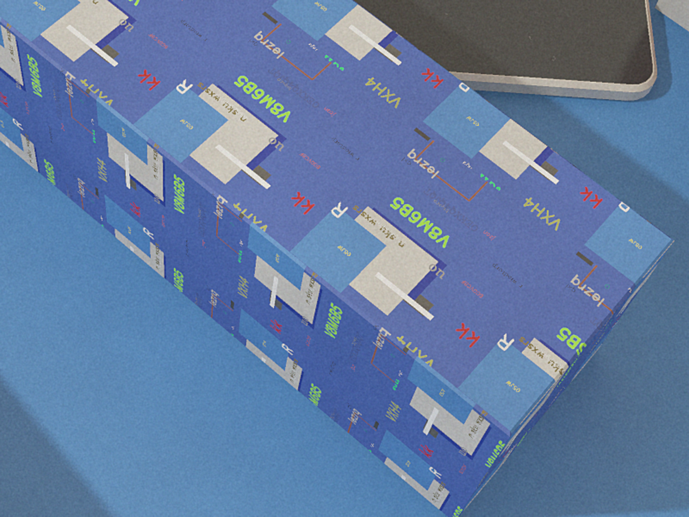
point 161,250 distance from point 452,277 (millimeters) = 98
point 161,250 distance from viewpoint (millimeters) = 390
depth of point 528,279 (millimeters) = 337
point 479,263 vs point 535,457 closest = point 479,263
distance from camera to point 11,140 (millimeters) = 413
